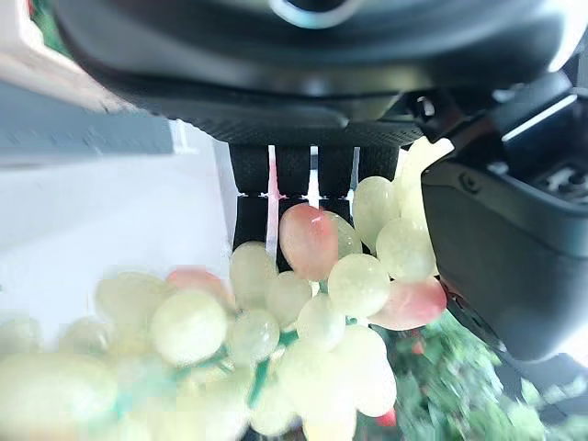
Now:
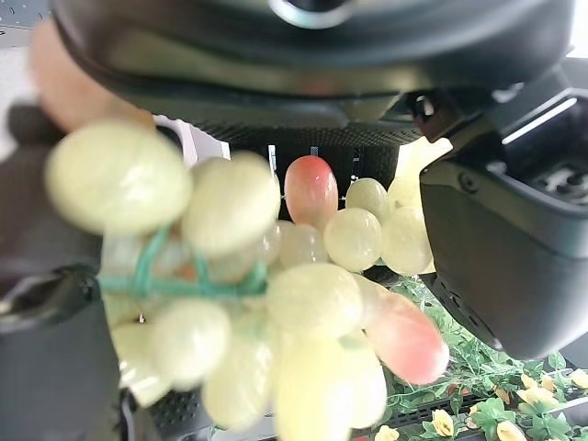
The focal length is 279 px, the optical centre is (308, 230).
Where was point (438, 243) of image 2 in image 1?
on the gripper
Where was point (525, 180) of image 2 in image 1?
on the gripper
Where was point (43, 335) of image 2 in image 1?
out of view
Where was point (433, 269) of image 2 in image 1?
on the gripper
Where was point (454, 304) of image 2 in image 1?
on the gripper
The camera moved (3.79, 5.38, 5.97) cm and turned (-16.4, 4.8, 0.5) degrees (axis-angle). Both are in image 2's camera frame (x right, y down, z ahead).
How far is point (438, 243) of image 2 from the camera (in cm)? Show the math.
Same point in image 1: it moves with the camera, so can't triangulate
Depth by eye ≈ 7.8 cm
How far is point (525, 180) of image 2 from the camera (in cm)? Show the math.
Same point in image 1: it moves with the camera, so can't triangulate
Depth by eye ≈ 5.3 cm
